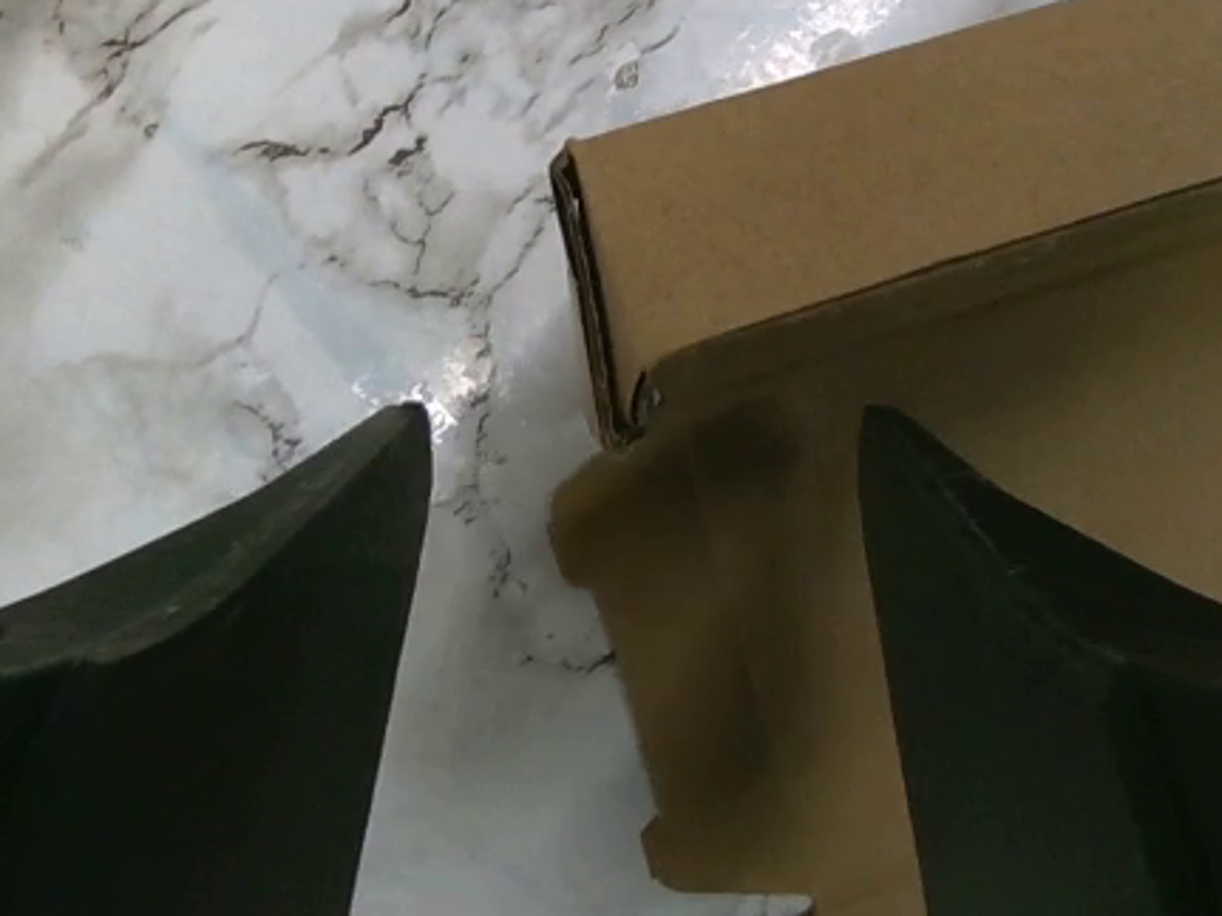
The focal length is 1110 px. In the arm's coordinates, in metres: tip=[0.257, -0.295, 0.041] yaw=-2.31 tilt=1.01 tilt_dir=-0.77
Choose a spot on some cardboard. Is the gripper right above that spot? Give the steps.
Cardboard: pixel (823, 245)
Spot straight below the gripper: (640, 434)
Offset right in the picture ≈ 0.015 m
Offset up in the picture ≈ 0.013 m
Picture right, in the arm's axes = (cos(yaw), sin(yaw)) = (cos(-2.31), sin(-2.31)) = (-0.674, -0.739)
Picture up, in the arm's axes = (-sin(yaw), cos(yaw)) = (0.739, -0.674)
Move = offset right × picture right + offset up × picture up = 0.015 × (-0.674, -0.739) + 0.013 × (0.739, -0.674) = (-0.001, -0.020) m
Target = tip + move = (0.257, -0.295) + (-0.001, -0.020) = (0.256, -0.315) m
Length of the move = √((-0.001)² + (-0.020)²) = 0.02002 m
Lined up (within 0.02 m)? 0.02002 ≥ 0.02, so no
